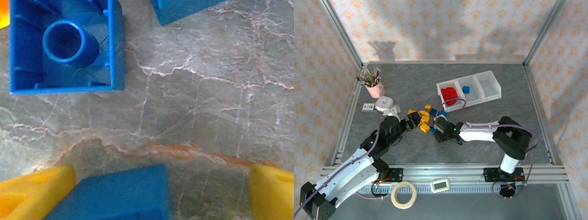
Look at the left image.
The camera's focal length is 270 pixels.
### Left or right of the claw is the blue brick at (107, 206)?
left

